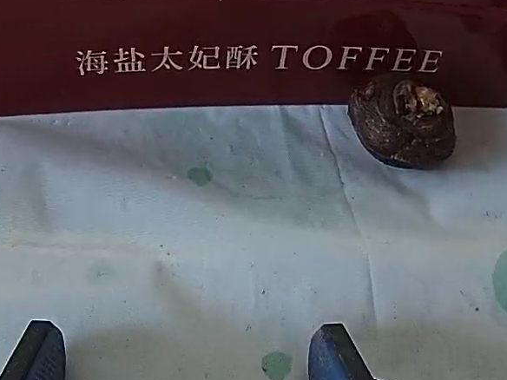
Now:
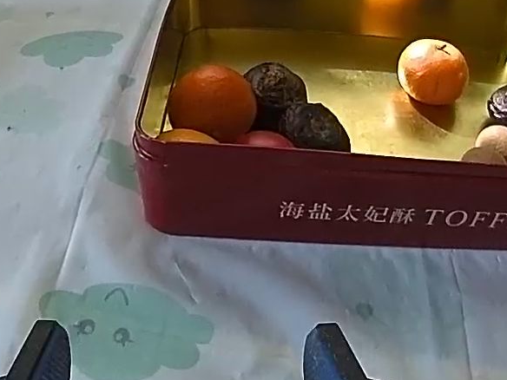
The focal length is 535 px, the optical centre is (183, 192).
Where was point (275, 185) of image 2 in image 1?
[65, 29]
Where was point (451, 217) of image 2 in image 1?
[310, 55]
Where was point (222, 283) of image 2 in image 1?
[15, 163]
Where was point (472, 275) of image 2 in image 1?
[351, 132]
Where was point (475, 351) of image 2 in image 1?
[363, 222]
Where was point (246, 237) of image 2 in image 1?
[47, 107]
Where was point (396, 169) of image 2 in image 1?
out of view
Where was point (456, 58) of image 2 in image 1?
out of view
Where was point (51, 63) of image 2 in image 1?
out of view
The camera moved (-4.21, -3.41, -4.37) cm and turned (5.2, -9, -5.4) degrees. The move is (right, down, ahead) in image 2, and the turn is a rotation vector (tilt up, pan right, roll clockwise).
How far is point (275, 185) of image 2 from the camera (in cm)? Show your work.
Same point in image 1: (65, 29)
Lens distortion: too large to triangulate
Depth by eye ≈ 20.2 cm
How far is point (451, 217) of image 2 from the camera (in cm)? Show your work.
Same point in image 1: (310, 55)
Lens distortion: too large to triangulate
Depth by eye ≈ 20.2 cm
